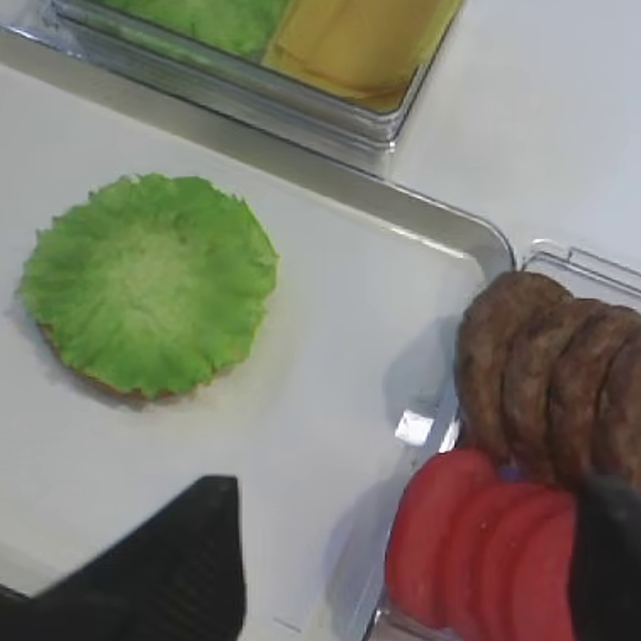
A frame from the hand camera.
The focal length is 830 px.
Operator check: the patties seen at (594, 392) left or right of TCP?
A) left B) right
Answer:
B)
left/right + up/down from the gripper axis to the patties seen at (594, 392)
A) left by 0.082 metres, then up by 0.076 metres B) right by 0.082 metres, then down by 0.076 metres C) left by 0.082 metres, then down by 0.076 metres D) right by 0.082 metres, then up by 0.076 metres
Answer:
B)
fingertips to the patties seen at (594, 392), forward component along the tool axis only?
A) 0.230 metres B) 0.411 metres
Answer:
A)
